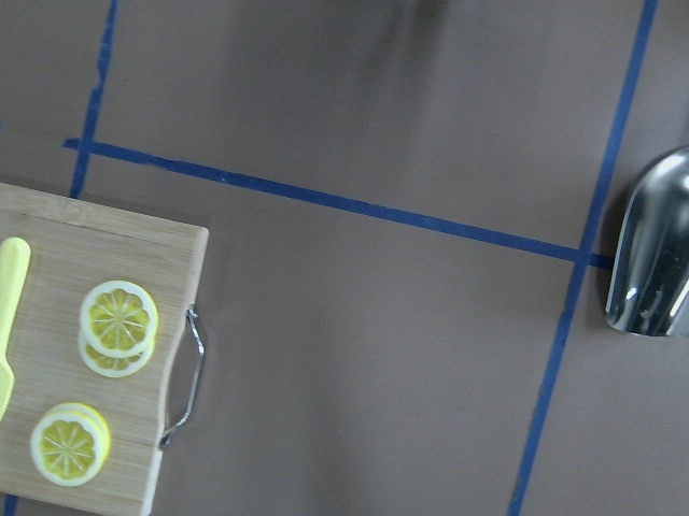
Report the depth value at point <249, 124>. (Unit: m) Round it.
The camera is 0.39 m from point <249, 124>.
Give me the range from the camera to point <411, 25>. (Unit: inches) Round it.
15 in or so.
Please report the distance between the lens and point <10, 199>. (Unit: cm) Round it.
Somewhere near 38 cm.
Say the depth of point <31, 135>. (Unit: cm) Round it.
39 cm.
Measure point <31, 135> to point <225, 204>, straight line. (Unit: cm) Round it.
Estimated: 16 cm.
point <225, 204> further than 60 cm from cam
No
